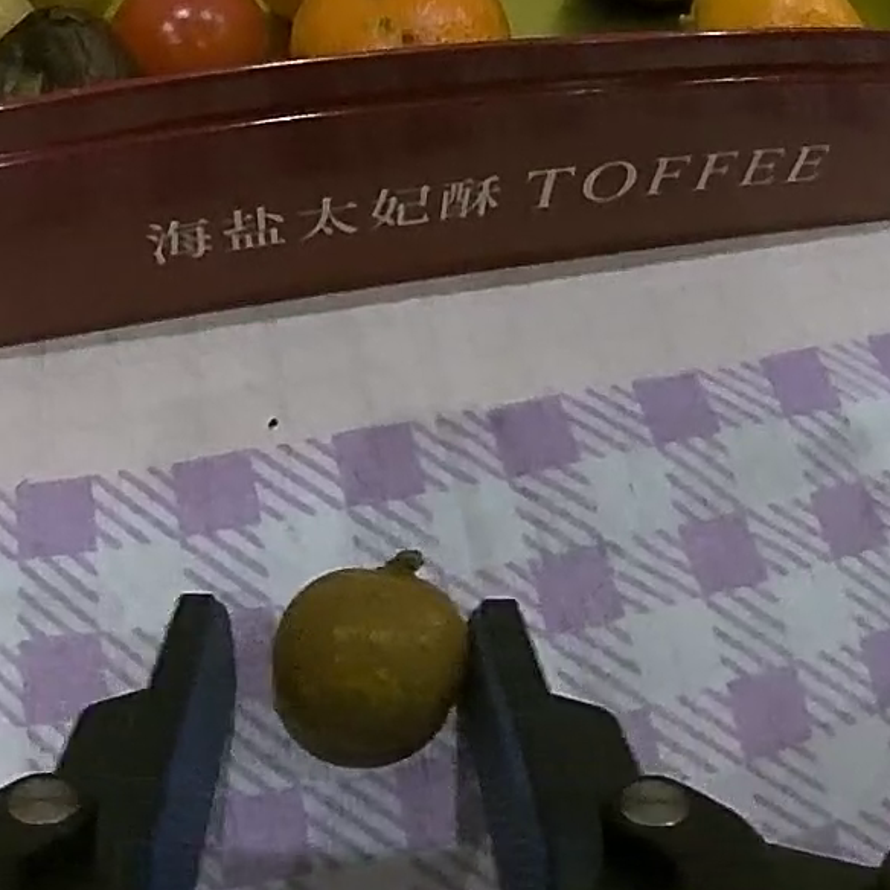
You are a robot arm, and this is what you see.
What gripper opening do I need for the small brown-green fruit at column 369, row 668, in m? 0.025 m
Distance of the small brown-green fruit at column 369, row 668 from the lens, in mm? 108 mm
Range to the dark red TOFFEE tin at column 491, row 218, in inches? 6.0 in
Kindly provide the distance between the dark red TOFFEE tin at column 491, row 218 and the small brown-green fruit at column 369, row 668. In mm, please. 79 mm
